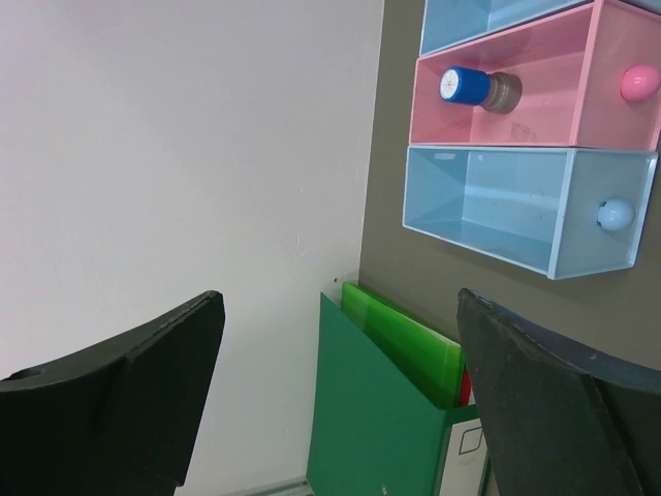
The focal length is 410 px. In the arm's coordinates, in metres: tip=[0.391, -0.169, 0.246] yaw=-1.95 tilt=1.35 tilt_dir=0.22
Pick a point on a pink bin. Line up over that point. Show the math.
Pink bin: pixel (570, 57)
Going straight down, the gripper lands: right of the picture
Gap right in the picture: about -0.061 m
Gap up in the picture: about 0.167 m
Picture right, in the arm's axes = (cos(yaw), sin(yaw)) = (cos(-1.95), sin(-1.95)) = (-0.370, -0.929)
Picture up, in the arm's axes = (-sin(yaw), cos(yaw)) = (0.929, -0.370)
Move = gap right * picture right + gap up * picture up = -0.061 * (-0.370, -0.929) + 0.167 * (0.929, -0.370) = (0.178, -0.005) m
New position = tip + move = (0.391, -0.169) + (0.178, -0.005) = (0.569, -0.174) m
Distance to move = sqrt(0.178^2 + (-0.005)^2) = 0.178 m
Lined up to begin with (within 0.02 m)? 0.178 >= 0.02, so no
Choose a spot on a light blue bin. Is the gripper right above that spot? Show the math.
Light blue bin: pixel (522, 207)
Going straight down, the gripper lands: right of the picture
Gap right in the picture: about -0.116 m
Gap up in the picture: about 0.066 m
Picture right, in the arm's axes = (cos(yaw), sin(yaw)) = (cos(-1.95), sin(-1.95)) = (-0.370, -0.929)
Picture up, in the arm's axes = (-sin(yaw), cos(yaw)) = (0.929, -0.370)
Move = gap right * picture right + gap up * picture up = -0.116 * (-0.370, -0.929) + 0.066 * (0.929, -0.370) = (0.104, 0.083) m
New position = tip + move = (0.391, -0.169) + (0.104, 0.083) = (0.495, -0.086) m
Distance to move = sqrt(0.104^2 + 0.083^2) = 0.133 m
Lined up (within 0.02 m)? 0.133 >= 0.02, so no
